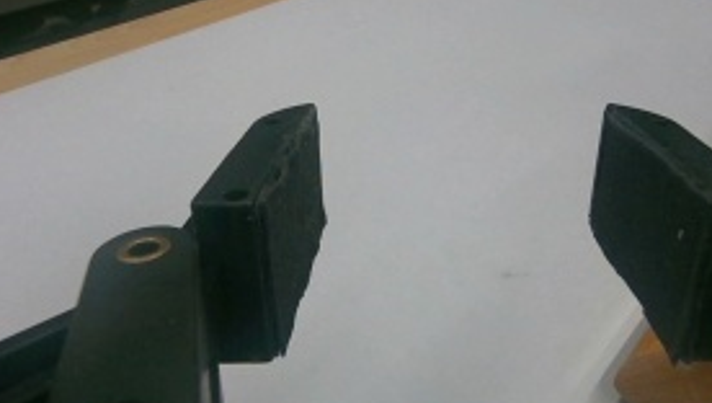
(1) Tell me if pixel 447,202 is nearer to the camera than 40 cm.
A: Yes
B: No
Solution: A
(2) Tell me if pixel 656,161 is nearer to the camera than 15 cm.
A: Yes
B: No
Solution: A
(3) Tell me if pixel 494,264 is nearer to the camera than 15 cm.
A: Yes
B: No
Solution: B
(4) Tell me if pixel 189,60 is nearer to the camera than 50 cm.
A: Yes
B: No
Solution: A
